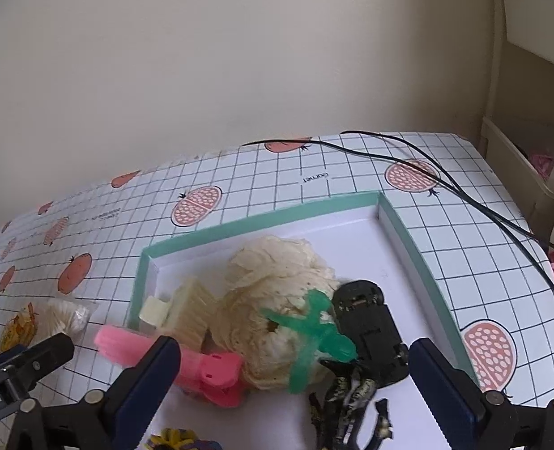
depth to pixel (138, 269) ... 0.225 meters.
distant one of pixel (336, 381), pixel (430, 202) ... Pixel (430, 202).
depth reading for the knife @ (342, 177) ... Knife not found.
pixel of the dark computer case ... Not in this picture.
